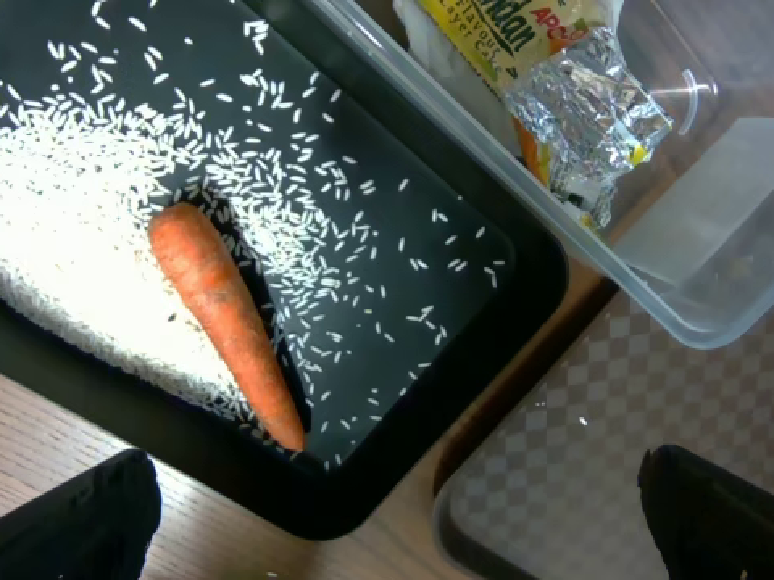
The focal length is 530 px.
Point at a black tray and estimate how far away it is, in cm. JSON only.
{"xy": [318, 505], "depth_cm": 27.6}
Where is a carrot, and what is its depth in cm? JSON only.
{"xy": [189, 248], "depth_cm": 21.9}
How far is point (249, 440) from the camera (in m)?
0.27
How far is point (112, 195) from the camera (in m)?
0.23
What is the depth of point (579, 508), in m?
0.32
